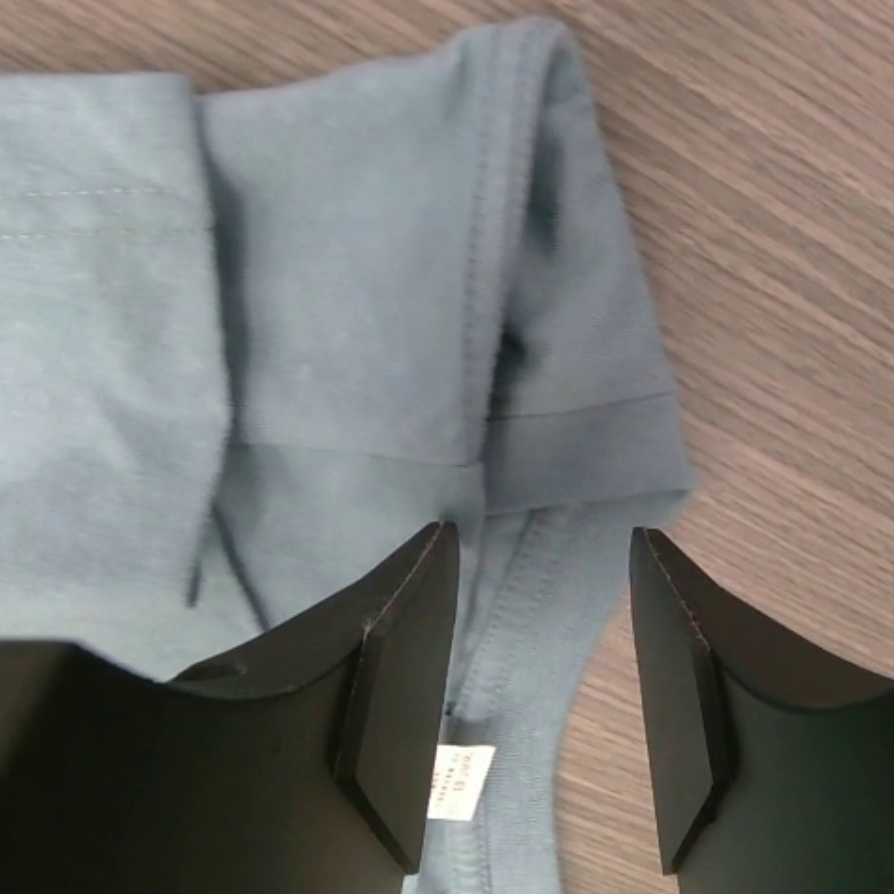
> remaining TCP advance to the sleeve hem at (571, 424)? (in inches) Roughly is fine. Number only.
1
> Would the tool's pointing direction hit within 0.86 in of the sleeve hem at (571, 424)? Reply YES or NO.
YES
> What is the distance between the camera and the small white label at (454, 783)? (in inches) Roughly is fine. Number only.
7
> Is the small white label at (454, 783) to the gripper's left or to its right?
left
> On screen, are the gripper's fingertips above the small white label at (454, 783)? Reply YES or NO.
YES
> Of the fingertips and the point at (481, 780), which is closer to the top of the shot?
the fingertips
